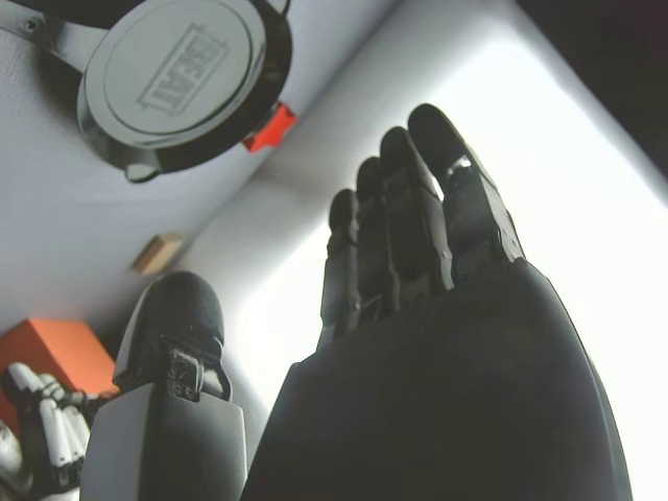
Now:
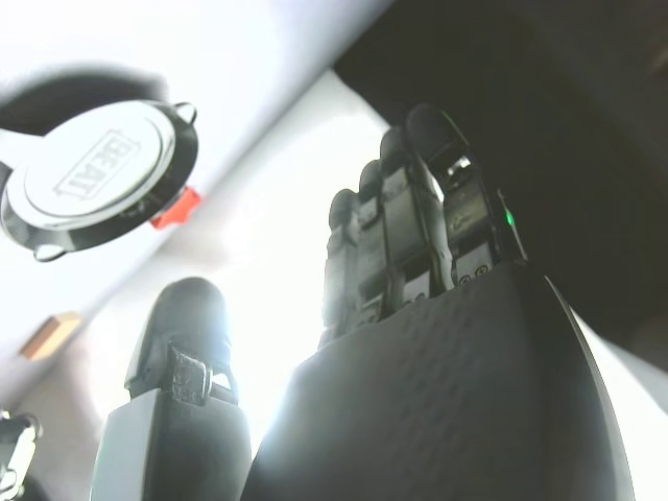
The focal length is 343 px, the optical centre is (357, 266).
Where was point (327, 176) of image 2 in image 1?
[443, 91]
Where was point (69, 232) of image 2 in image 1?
[156, 151]
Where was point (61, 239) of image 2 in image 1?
[150, 159]
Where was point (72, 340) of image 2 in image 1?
[178, 259]
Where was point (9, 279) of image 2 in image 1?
[109, 198]
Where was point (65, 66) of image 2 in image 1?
out of view
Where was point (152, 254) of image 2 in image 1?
[249, 178]
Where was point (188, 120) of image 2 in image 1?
[280, 10]
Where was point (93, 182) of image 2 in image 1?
[179, 93]
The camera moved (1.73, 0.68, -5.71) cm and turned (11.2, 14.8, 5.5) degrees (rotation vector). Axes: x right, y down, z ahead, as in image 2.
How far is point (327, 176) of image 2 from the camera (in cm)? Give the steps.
Match in image 1: (443, 91)
Lens distortion: small
Corrected for the turn = (443, 91) rotated by (-11.2, -14.8, -5.5) degrees = (337, 169)
Parallax in x = 337 - 327 = 10 px
Pixels from centre = 337 - 357 = -20 px
Depth = (focal length × move right - pixels from centre × move ahead) / parallax = (343 × 1.73 - (-20) × (-5.71)) / 10 = (593.39 - 114.2) / 10 = 479.19 / 10 = 47.9 cm
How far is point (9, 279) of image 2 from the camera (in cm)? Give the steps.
Match in image 1: (109, 198)
Lens distortion: too large to triangulate
Depth ≈ 29.0 cm
